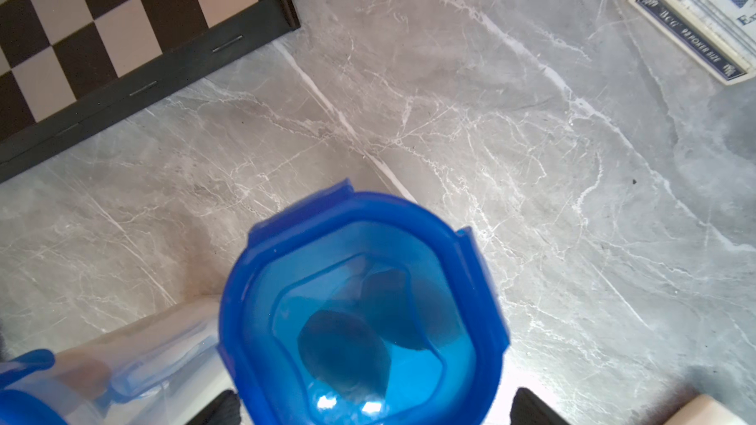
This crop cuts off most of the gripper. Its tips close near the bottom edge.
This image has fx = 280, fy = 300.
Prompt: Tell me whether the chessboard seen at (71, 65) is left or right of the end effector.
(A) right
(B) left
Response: (B)

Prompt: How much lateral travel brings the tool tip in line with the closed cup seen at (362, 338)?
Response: Left 0.4 cm

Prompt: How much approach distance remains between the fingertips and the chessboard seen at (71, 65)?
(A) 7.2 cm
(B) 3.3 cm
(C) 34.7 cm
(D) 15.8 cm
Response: (D)

